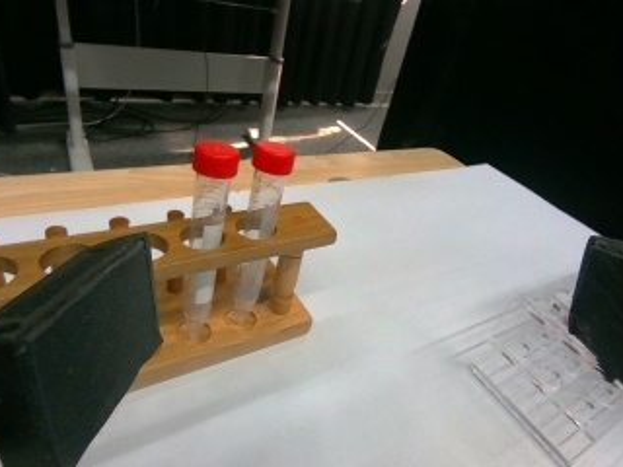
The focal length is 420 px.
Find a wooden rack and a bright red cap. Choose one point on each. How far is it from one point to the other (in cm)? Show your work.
Wooden rack: at (8, 267), depth ≈ 17.6 cm
Bright red cap: at (215, 162), depth ≈ 19.0 cm
Gap across the image ≈ 9.6 cm
Depth gap = 19.0 − 17.6 = 1.4 cm
Total distance = √(gap across the image² + depth gap²) = √(9.6² + 1.4²) = 9.7 cm
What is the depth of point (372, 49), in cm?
243.2
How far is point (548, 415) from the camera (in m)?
0.274
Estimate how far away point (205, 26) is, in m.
1.851
